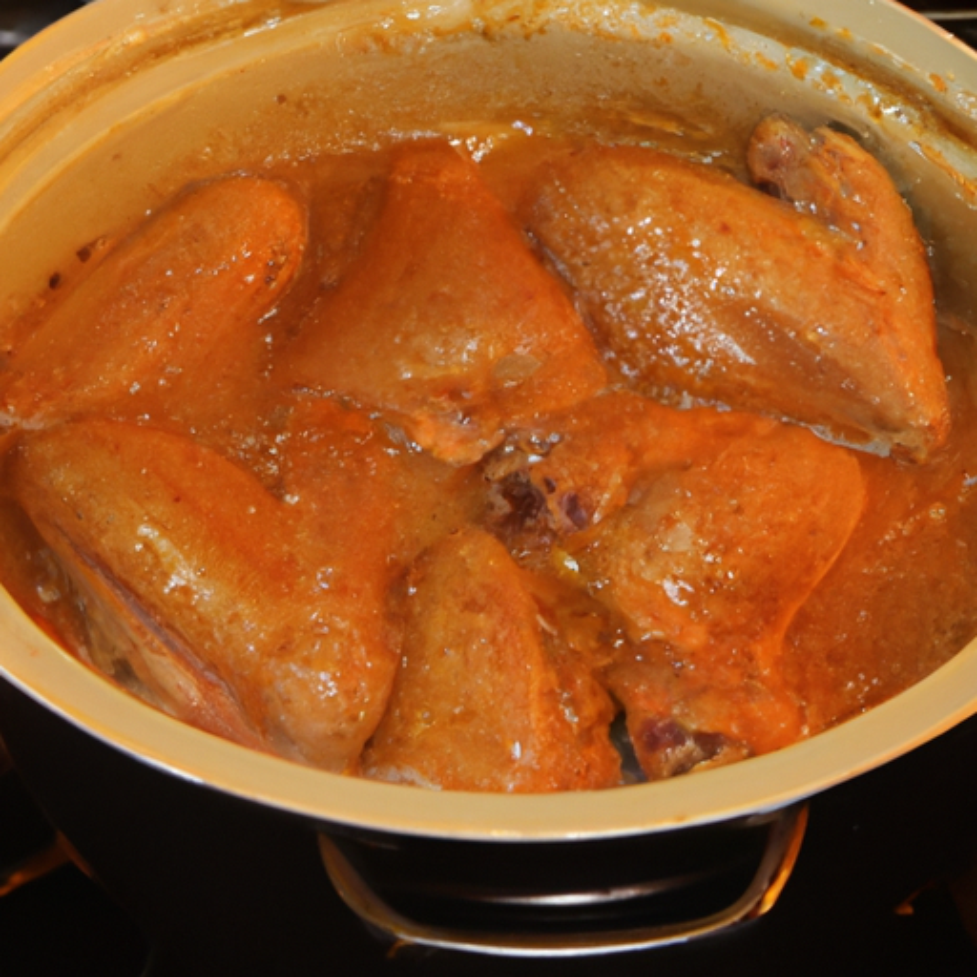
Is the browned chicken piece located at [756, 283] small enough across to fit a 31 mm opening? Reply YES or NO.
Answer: NO.
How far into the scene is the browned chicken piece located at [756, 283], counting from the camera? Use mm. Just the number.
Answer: 361
